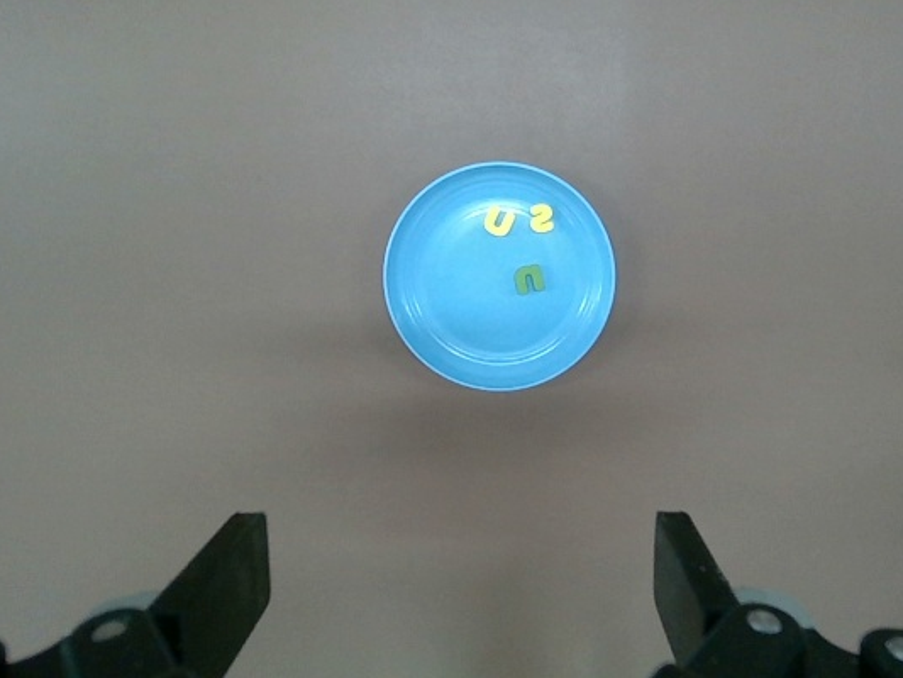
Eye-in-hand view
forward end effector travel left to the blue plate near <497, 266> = 16.5 in.
